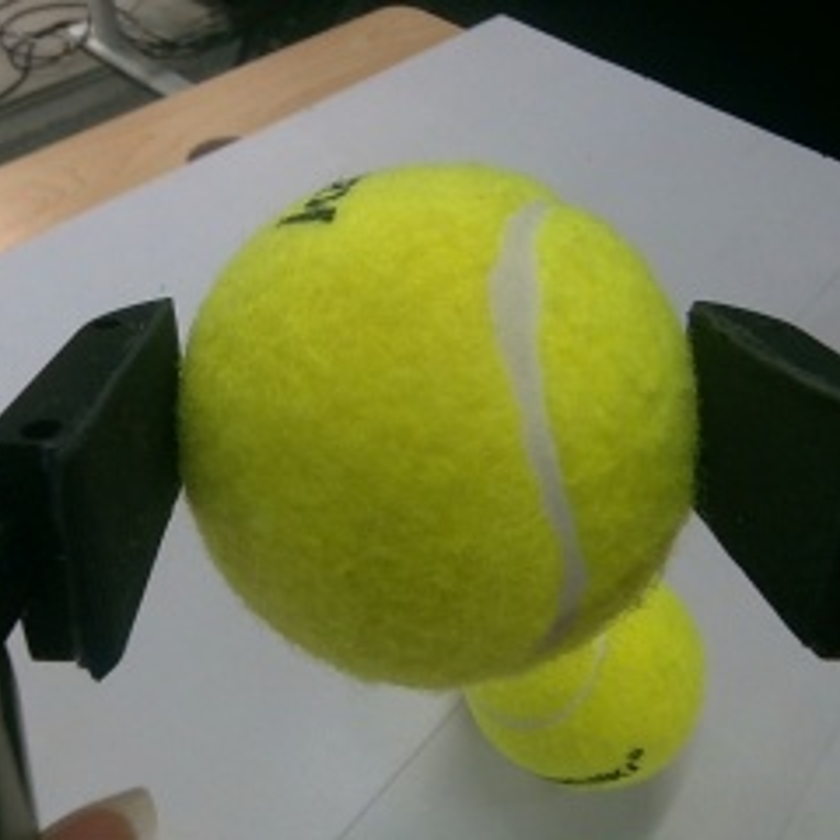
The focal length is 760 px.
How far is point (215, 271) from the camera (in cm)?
36.5
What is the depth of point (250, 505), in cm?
7.4
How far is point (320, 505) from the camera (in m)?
0.069
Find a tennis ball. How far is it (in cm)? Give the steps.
Position in the image: (589, 719)
Opposite edges: (511, 758), (702, 655)
Span in pixels = √((702 − 511)² + (758 − 655)²) = 217 px
Actual span ≈ 5.7 cm
Depth = focal length × actual span / span in pixels = 760 × 5.7 / 217 = 20.0 cm
